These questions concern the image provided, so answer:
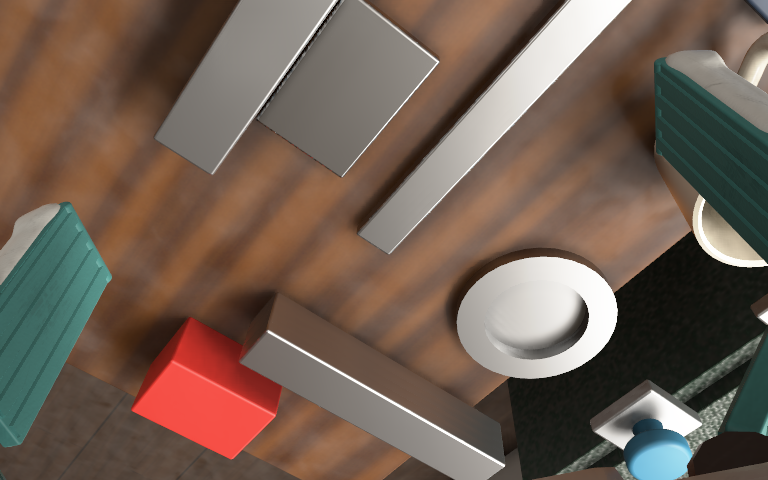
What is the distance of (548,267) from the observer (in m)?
0.425

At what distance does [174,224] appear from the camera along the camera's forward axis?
1.411 feet

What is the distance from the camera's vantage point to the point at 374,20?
0.347 meters

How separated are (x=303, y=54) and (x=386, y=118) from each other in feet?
0.184

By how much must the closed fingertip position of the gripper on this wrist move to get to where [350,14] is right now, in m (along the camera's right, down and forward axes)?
(-0.012, -0.098, 0.174)

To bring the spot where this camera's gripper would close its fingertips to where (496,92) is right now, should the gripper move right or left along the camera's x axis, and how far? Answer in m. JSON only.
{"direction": "right", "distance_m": 0.065}

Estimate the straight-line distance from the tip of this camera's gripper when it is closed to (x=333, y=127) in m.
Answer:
0.215

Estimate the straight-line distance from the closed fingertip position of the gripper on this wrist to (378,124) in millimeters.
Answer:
212

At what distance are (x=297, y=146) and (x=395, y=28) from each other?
8.7 cm

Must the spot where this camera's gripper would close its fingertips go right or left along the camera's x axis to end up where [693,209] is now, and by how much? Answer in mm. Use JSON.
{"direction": "right", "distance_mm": 152}

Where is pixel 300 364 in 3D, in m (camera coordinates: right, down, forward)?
(-0.053, 0.079, 0.435)

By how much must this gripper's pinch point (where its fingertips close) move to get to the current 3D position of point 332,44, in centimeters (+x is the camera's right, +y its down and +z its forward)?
(-2.1, -8.5, 18.3)

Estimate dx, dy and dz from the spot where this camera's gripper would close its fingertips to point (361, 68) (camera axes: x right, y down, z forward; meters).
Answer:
(-0.007, -0.074, 0.190)

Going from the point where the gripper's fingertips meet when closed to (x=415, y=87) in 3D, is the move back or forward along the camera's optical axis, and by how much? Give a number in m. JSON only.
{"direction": "forward", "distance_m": 0.194}

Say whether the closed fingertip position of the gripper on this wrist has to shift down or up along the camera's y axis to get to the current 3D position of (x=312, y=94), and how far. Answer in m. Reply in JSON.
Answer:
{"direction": "up", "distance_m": 0.062}

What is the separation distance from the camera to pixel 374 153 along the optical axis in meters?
0.397

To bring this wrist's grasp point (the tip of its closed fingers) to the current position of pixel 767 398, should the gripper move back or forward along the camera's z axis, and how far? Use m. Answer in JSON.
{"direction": "back", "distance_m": 0.096}

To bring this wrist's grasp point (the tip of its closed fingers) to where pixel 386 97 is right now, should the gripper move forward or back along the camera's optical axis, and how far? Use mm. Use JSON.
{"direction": "forward", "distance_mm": 198}

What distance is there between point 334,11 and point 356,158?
0.272 ft

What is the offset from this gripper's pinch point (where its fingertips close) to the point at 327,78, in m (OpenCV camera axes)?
(-0.025, -0.070, 0.193)
